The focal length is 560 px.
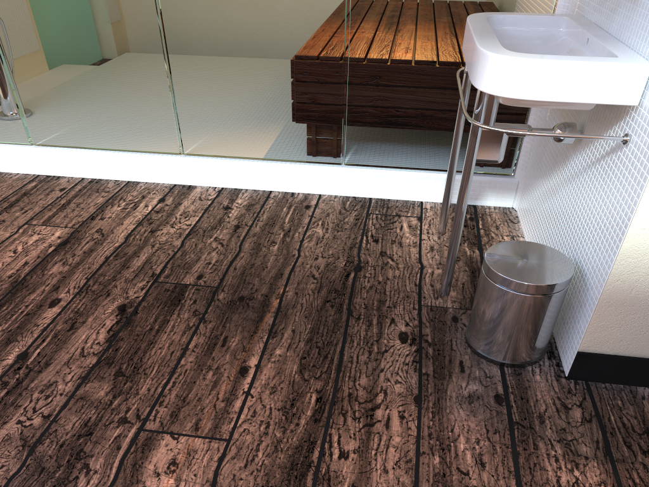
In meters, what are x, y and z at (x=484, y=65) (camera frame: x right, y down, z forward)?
(0.35, -0.44, 1.23)

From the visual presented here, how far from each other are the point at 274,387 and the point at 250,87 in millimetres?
1263

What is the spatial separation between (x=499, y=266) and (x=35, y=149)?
6.80ft

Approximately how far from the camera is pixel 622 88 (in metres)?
1.16

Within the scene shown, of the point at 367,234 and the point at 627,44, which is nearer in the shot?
the point at 627,44

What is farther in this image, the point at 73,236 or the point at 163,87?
the point at 163,87

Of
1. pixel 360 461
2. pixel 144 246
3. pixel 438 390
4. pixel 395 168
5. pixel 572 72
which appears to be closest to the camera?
pixel 572 72

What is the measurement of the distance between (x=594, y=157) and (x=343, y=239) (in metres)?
0.90

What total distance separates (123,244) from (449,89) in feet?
4.31

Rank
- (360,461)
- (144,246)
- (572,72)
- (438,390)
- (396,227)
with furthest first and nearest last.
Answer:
(396,227) → (144,246) → (438,390) → (360,461) → (572,72)

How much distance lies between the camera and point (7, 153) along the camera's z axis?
248 cm

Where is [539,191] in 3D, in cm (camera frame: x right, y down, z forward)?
(74, -26, 194)

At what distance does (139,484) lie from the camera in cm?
120

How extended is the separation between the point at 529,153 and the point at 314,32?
0.92 m

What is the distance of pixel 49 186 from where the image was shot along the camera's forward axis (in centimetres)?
242

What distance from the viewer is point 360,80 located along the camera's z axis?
6.90 ft

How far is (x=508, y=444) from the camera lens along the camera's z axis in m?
1.29

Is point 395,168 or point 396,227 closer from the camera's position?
point 396,227

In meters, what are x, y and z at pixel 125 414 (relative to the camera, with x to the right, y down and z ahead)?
(-0.48, 0.36, 1.35)

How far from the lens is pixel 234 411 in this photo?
1.36 m

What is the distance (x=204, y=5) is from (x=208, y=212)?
757 millimetres

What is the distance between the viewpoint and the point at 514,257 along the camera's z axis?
1.42m

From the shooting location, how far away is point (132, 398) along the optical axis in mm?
1393
